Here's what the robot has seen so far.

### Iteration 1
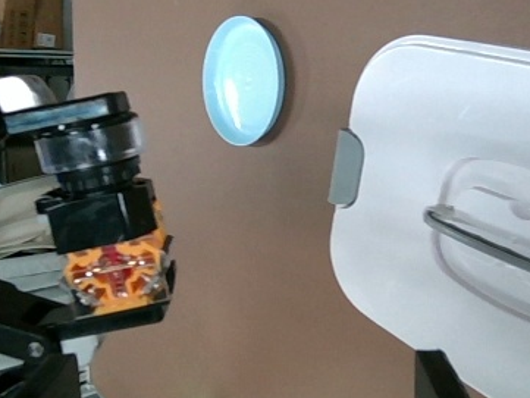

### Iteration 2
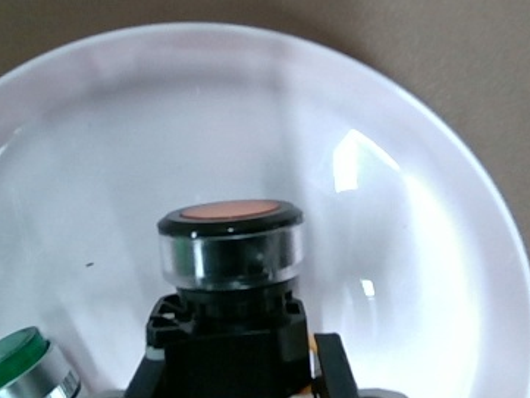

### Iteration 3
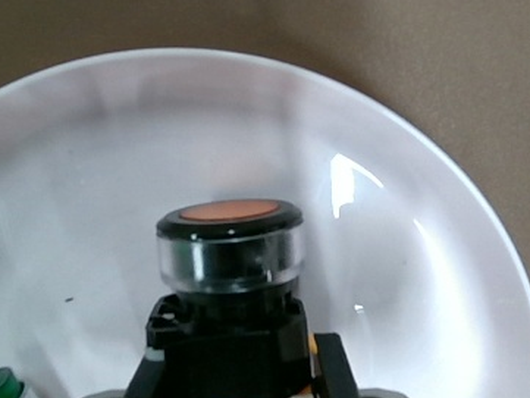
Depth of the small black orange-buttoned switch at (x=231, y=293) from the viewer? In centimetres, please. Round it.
13 cm.

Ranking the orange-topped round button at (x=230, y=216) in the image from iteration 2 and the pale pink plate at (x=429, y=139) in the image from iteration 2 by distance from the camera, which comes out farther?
The pale pink plate.

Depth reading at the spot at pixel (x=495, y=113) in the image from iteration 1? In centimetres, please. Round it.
37 cm.

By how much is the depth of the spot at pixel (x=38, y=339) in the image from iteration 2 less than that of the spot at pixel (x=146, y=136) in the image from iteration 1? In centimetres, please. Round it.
95 cm.

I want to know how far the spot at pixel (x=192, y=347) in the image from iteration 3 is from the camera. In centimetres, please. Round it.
13 cm.

